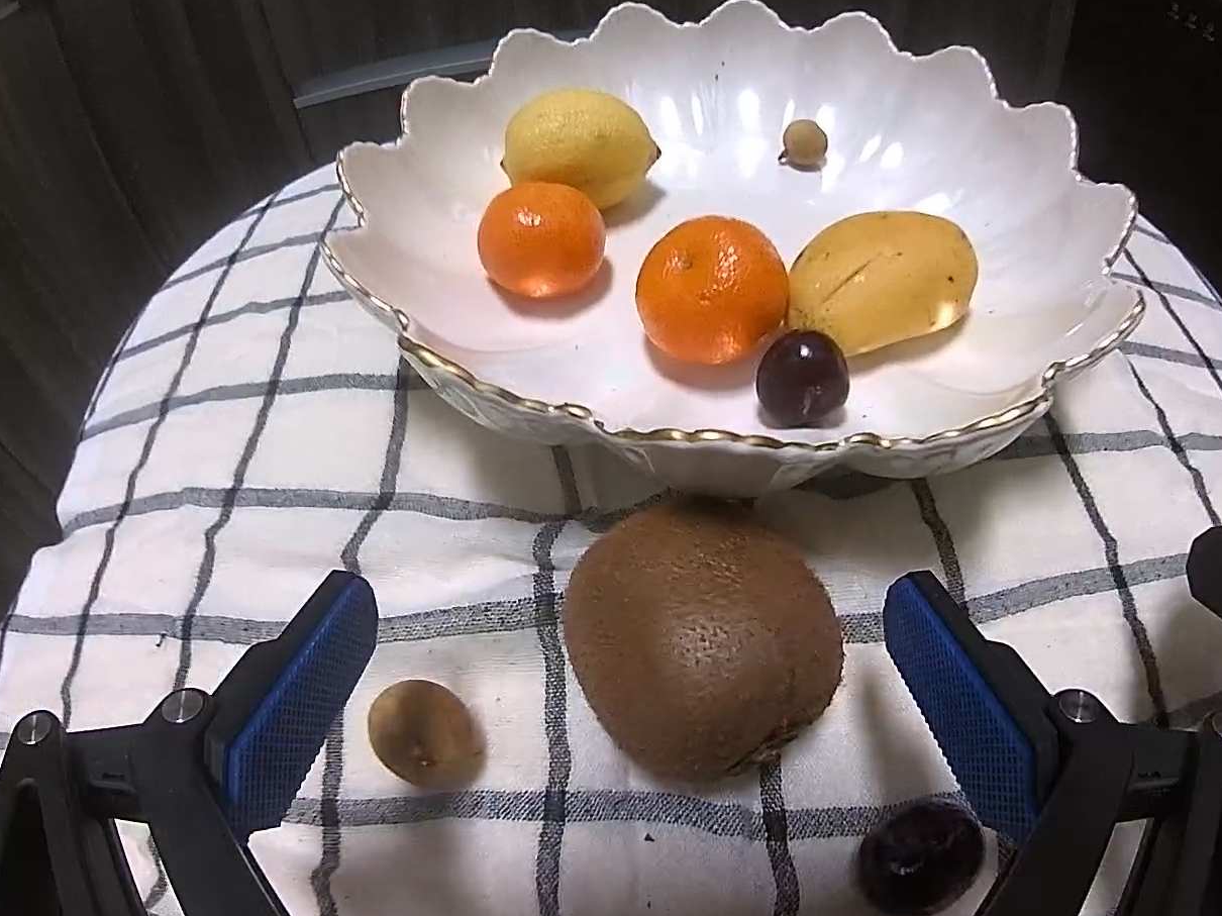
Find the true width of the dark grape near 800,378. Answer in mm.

28 millimeters.

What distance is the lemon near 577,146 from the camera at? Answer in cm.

22.4 centimeters.

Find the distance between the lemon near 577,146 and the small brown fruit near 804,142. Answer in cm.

11.5 centimeters.

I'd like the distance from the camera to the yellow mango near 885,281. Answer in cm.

17.9 centimeters.

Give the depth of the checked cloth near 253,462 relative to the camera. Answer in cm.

19.7 centimeters.

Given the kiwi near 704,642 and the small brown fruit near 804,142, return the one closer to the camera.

The kiwi.

